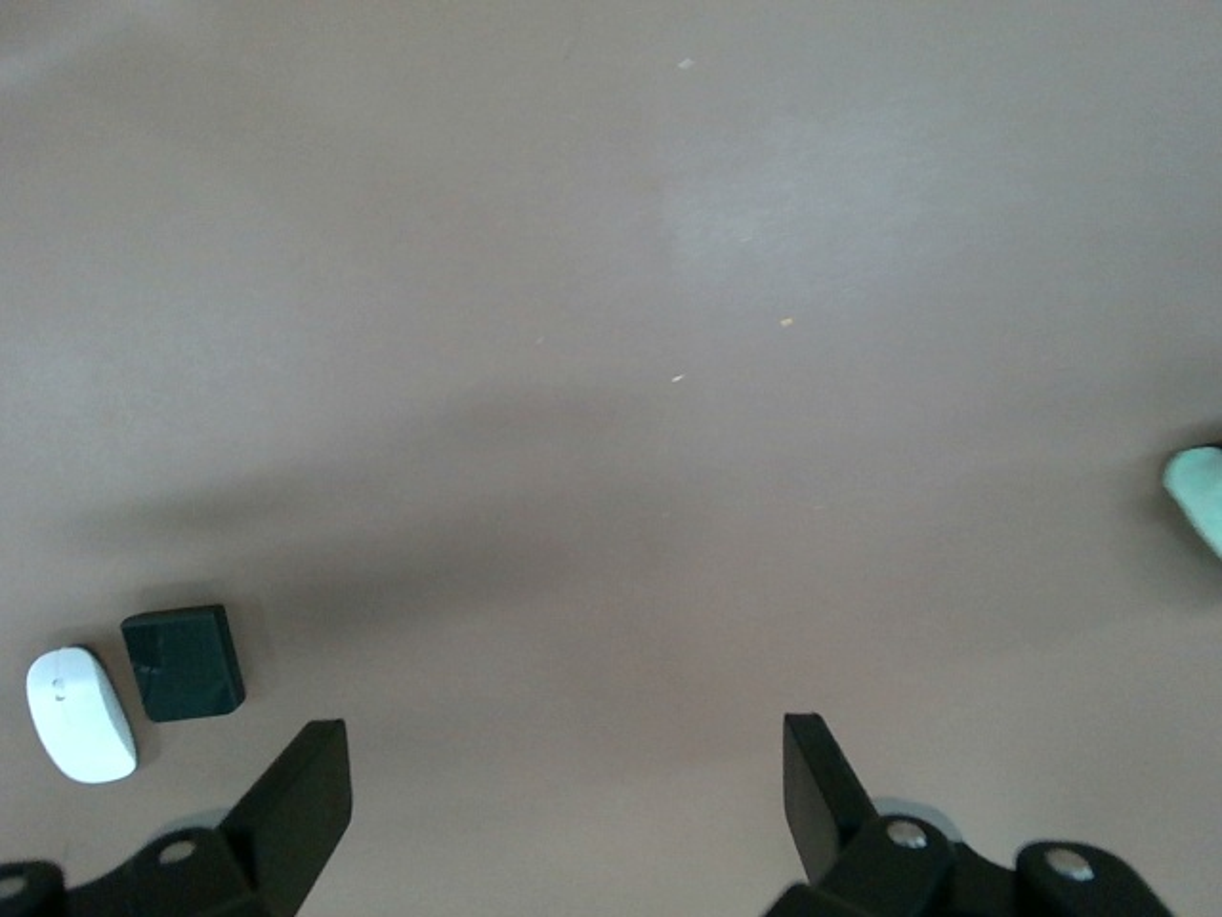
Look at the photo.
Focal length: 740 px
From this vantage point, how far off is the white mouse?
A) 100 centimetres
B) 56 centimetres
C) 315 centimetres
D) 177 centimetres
B) 56 centimetres
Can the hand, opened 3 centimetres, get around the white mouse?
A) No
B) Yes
A) No
